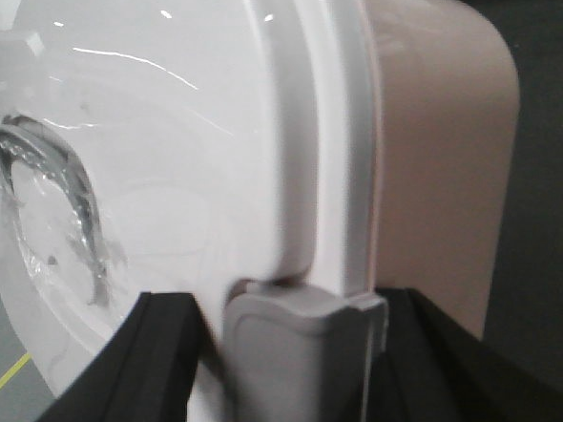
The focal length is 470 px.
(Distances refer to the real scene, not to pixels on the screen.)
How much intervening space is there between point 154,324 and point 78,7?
0.271 ft

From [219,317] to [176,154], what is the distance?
0.040 metres

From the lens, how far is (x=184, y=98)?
10.5 centimetres

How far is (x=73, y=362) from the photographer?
0.827 ft

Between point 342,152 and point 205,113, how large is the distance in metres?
0.033

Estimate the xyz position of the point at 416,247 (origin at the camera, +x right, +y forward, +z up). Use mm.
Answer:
(30, 106, -8)

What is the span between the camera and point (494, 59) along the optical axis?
0.117 metres

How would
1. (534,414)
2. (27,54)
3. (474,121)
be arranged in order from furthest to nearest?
(27,54) → (474,121) → (534,414)

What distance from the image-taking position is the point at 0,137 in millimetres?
206

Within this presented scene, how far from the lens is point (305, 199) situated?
0.091m

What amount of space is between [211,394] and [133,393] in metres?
0.040

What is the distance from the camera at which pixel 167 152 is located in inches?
4.26

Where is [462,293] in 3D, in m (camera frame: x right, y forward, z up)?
(0.049, 0.131, -0.022)

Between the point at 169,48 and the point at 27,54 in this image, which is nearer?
the point at 169,48

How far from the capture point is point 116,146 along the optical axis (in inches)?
4.59

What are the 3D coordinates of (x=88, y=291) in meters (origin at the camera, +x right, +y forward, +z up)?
(-0.075, 0.184, -0.031)

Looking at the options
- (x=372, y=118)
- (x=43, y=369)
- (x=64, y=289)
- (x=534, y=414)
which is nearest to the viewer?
(x=534, y=414)

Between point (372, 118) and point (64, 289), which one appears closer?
point (372, 118)

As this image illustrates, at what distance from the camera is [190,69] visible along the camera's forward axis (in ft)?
0.332

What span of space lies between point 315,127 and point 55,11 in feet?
0.301

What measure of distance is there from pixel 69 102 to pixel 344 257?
0.302 ft

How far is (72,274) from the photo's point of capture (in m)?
0.190

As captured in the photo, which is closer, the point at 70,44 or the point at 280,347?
the point at 280,347
